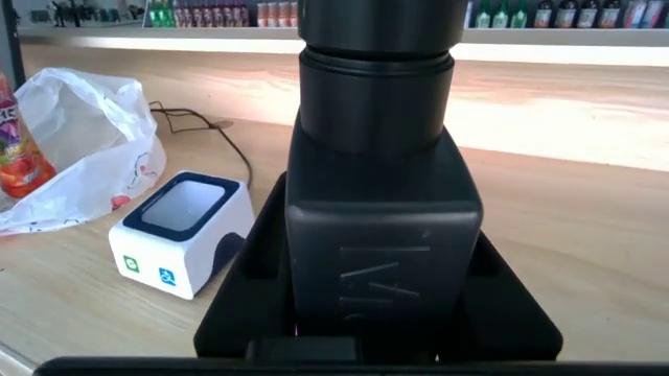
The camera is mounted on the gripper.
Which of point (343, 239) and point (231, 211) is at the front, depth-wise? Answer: It's point (343, 239).
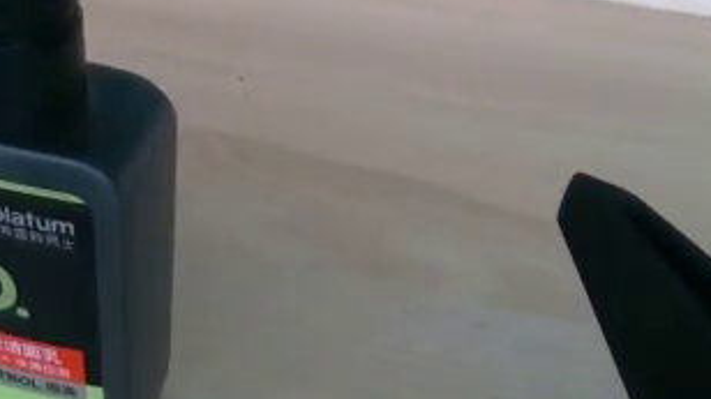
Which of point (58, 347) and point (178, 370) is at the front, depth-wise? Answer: It's point (58, 347).
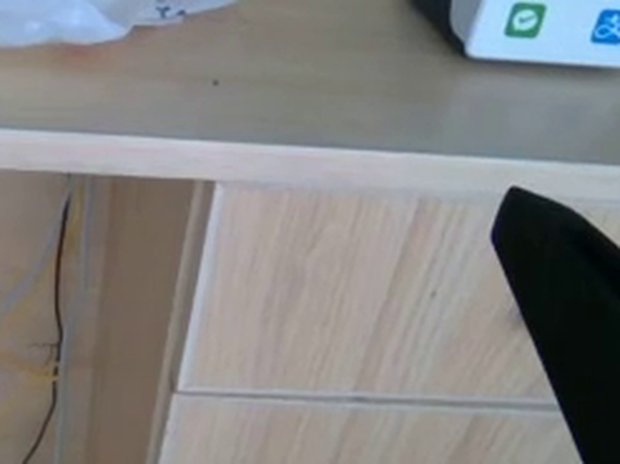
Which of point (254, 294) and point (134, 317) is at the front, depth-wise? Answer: It's point (254, 294).
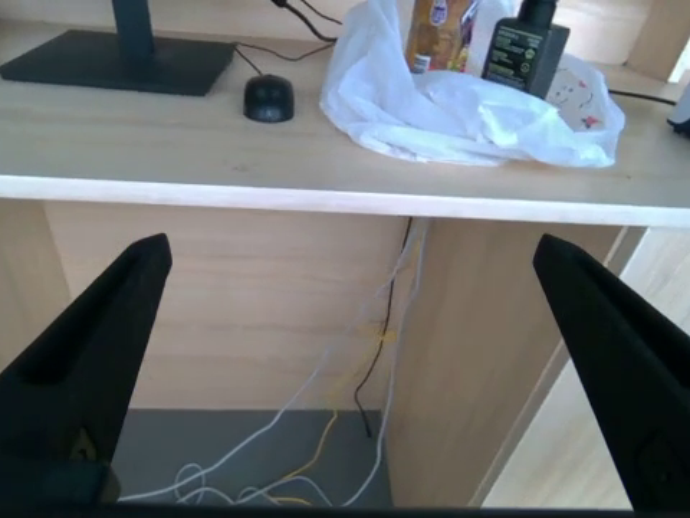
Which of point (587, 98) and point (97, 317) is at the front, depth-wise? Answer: It's point (97, 317).
